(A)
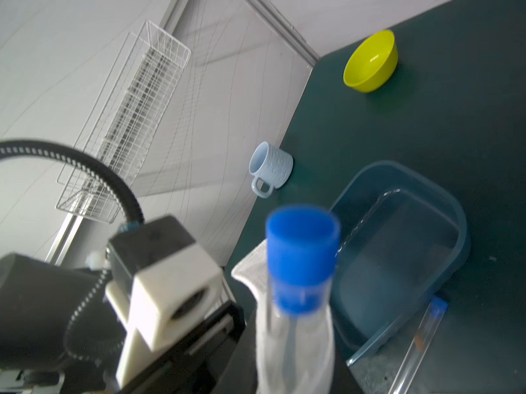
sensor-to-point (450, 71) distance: 0.33m
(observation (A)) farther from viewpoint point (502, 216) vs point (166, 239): point (502, 216)
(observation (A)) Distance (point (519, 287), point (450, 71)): 0.31m
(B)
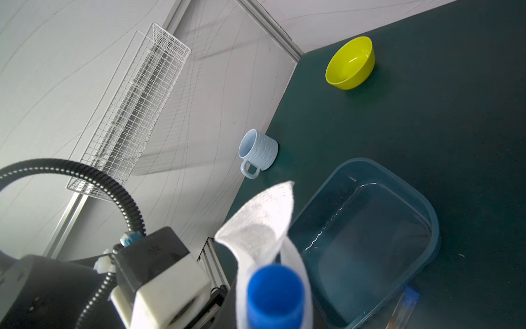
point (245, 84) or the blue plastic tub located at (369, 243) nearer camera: the blue plastic tub located at (369, 243)
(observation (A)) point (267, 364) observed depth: 0.07m
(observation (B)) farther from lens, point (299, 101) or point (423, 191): point (299, 101)
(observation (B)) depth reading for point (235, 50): 0.64m
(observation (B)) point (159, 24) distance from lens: 0.53m
